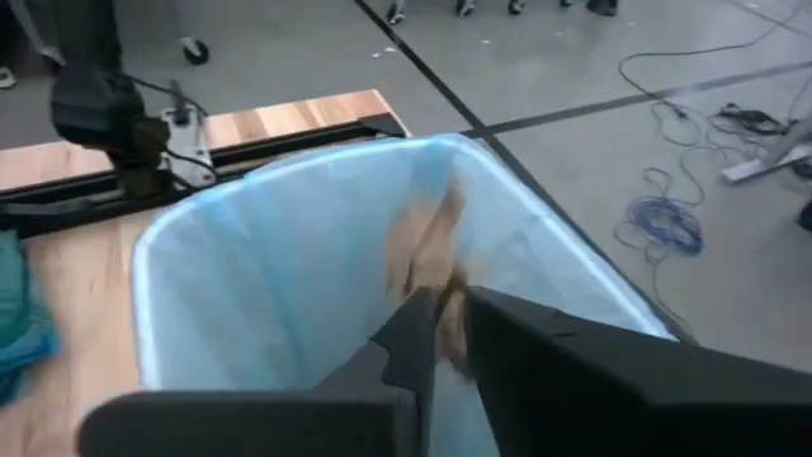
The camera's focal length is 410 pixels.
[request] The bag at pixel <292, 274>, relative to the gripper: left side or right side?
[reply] Left.
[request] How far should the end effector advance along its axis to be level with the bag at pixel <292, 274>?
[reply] 0.113 m.
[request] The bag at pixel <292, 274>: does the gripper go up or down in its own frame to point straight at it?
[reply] Down.
